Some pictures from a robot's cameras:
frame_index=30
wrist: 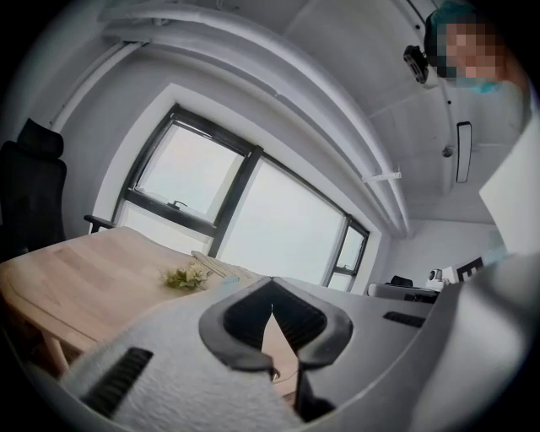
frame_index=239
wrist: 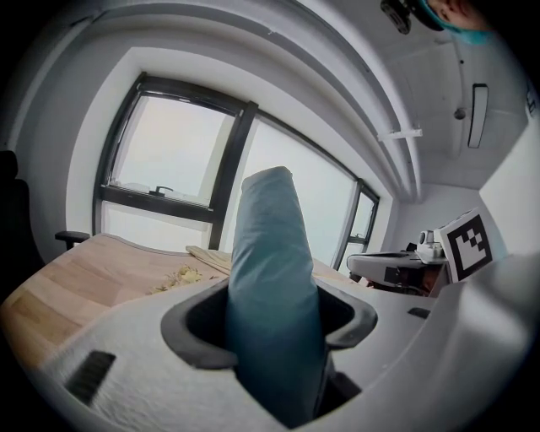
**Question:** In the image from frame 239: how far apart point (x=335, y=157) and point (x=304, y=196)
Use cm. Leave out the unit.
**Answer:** 62.0

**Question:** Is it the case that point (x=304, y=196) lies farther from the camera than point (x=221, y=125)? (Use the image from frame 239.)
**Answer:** Yep

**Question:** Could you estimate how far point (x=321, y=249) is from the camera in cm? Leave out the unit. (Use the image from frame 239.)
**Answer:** 155.9

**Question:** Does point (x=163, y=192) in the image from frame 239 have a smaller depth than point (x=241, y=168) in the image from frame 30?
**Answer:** Yep

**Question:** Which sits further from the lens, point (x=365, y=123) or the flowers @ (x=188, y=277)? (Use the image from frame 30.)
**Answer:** point (x=365, y=123)

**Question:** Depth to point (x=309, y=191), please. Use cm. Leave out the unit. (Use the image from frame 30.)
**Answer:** 155.4

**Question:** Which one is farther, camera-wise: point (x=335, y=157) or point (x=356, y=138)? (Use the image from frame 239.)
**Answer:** point (x=335, y=157)

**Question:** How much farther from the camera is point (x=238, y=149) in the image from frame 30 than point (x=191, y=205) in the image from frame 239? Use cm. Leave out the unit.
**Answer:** 31.5

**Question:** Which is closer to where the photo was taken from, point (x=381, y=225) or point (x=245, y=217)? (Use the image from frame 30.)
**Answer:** point (x=245, y=217)

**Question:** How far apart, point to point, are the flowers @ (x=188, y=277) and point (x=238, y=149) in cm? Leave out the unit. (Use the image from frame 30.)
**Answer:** 108.6

